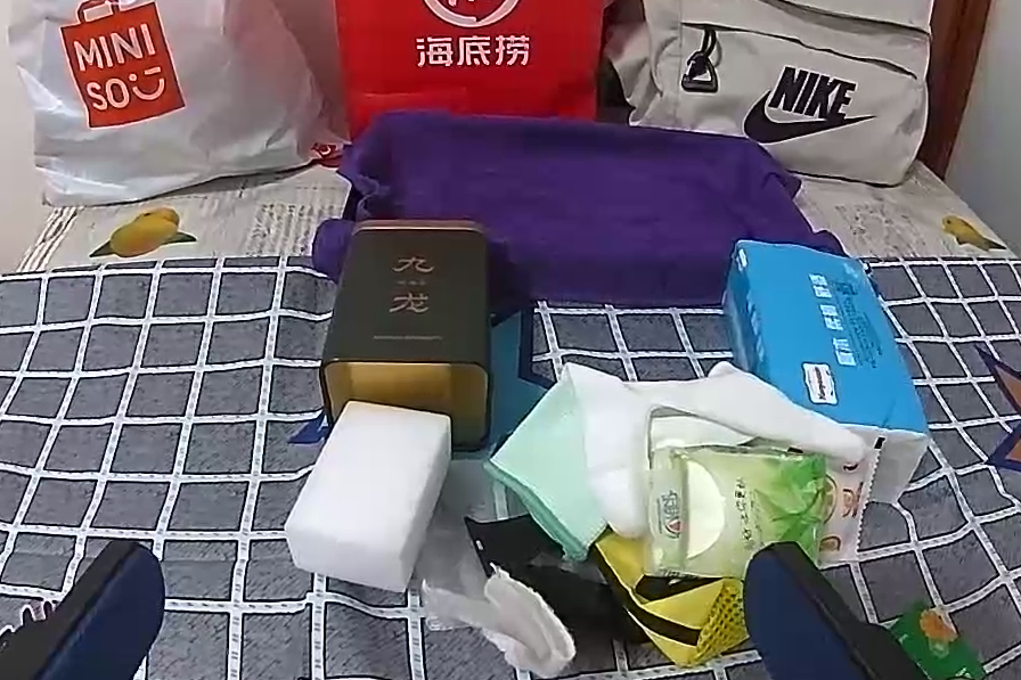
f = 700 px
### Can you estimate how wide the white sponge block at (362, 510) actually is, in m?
Roughly 0.054 m

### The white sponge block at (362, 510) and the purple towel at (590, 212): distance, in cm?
Roughly 33.2 cm

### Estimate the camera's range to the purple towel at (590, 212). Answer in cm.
Roughly 52.3 cm

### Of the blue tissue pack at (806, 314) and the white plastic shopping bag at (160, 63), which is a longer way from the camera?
The white plastic shopping bag

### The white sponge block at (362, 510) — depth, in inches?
Roughly 10.8 in

